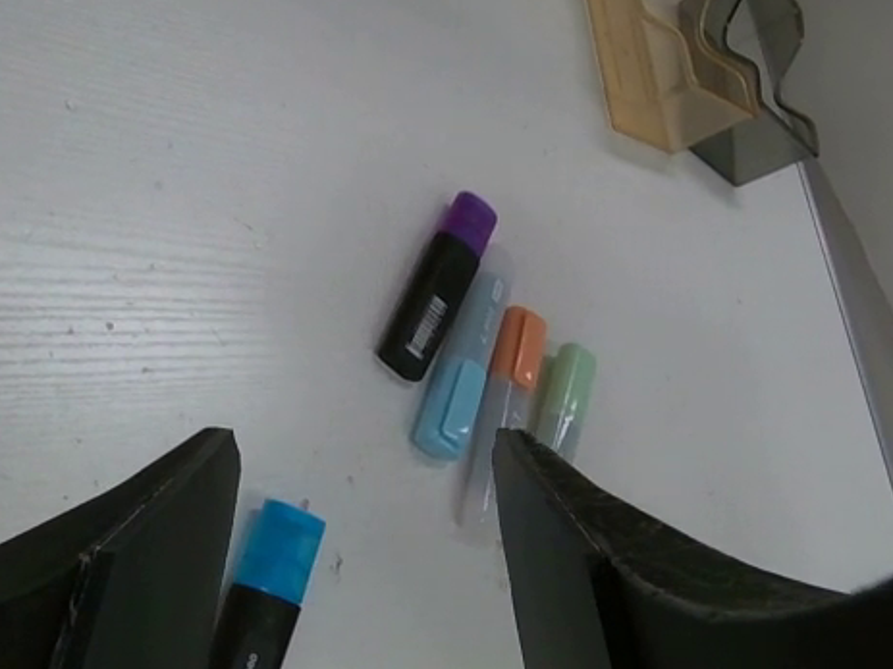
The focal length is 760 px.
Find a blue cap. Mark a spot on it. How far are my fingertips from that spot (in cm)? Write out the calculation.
Where the fingertips would meet: pixel (363, 442), depth ≈ 14.9 cm
Blue cap: pixel (282, 546), depth ≈ 26.5 cm
Ahead = object depth - fingertip depth = 26.5 - 14.9 = 11.6 cm
Right of the fingertips ≈ -3.3 cm
Down from the fingertips ≈ 4.9 cm
Straight-line distance = √(ahead² + right² + down²) = √(11.6² + (-3.3)² + 4.9²) = 13.0 cm
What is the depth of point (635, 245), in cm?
48.6
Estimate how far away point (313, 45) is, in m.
0.360
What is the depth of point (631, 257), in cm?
47.9
